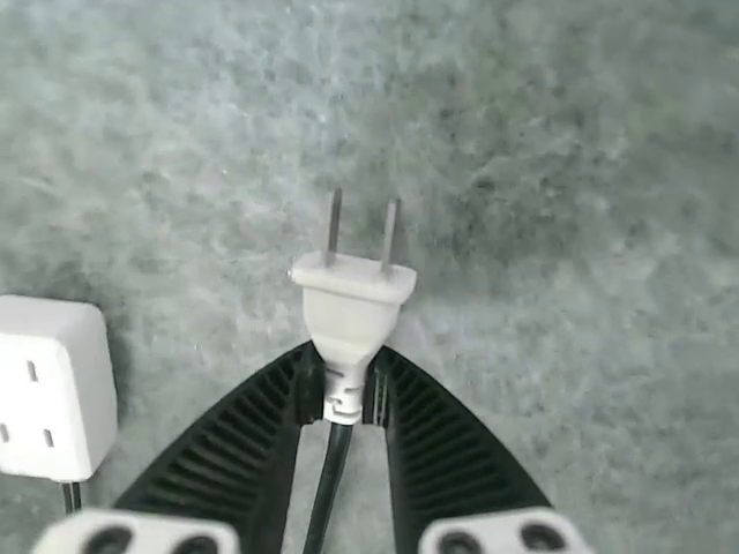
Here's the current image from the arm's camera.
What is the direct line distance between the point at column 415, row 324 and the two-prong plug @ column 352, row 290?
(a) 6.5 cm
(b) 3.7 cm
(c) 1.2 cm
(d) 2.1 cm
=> b
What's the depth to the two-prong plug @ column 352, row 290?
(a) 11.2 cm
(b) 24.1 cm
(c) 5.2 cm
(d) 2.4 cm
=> a
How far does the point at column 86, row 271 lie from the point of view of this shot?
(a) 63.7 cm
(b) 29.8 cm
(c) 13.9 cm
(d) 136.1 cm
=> c
